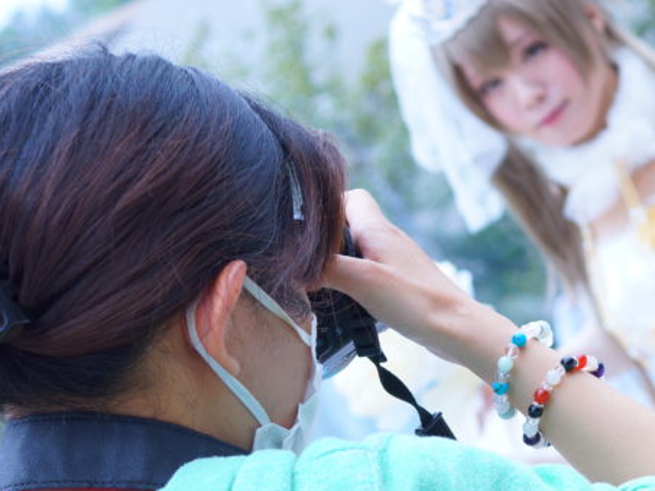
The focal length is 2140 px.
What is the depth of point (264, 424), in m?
1.120
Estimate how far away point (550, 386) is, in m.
1.193
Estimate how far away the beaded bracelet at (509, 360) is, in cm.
121.5
